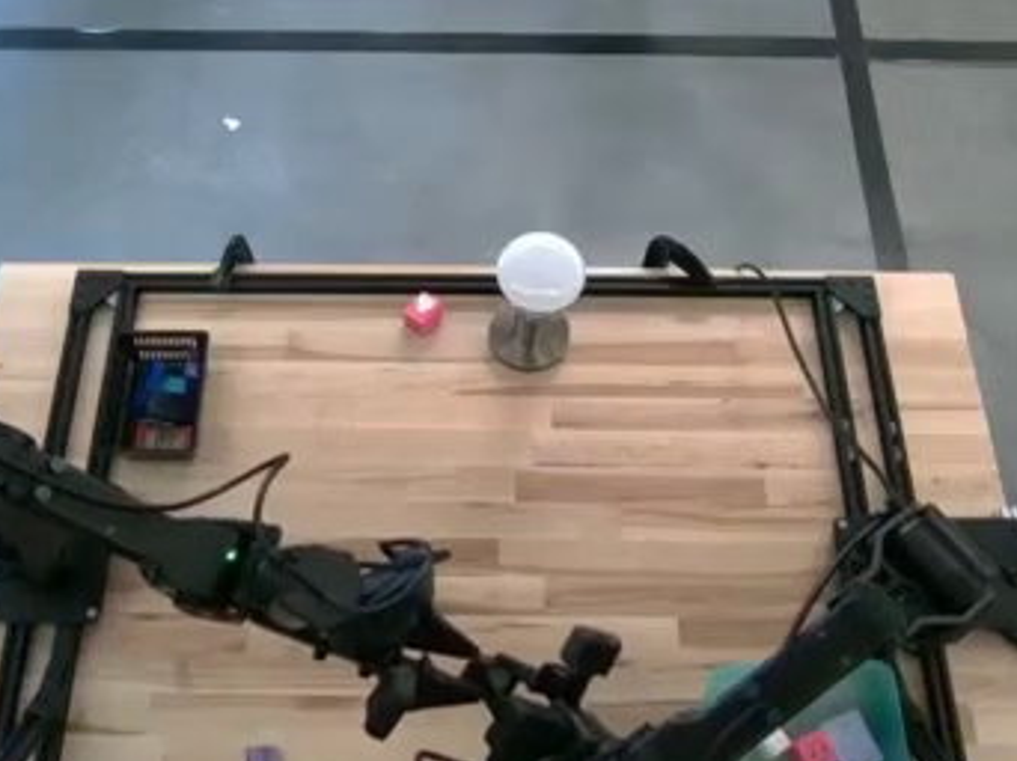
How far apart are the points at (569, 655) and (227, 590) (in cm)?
28.5
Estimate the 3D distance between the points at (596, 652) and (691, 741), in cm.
13.7
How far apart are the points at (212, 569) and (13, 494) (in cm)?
15.9
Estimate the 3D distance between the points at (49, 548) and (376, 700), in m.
0.389
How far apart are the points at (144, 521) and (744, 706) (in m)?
0.464
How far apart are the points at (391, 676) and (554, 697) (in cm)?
14.9
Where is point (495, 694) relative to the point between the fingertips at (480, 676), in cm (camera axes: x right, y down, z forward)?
1.4, 2.2, 2.1
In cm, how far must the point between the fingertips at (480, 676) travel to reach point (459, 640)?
3.7
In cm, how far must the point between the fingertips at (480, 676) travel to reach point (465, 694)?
3.7
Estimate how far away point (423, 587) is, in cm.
76.9
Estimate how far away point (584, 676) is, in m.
0.791
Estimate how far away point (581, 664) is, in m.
0.785
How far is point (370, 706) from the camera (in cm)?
74.7
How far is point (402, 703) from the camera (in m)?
0.730
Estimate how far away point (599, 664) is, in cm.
79.7
